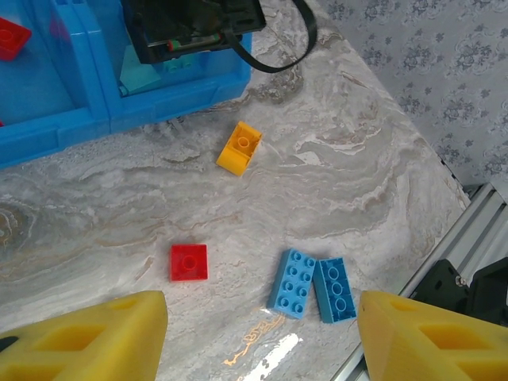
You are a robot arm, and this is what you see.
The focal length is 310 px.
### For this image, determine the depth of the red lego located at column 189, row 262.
approximately 0.279 meters

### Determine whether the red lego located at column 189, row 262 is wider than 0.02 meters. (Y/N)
Y

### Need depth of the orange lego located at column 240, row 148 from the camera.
approximately 0.344 meters

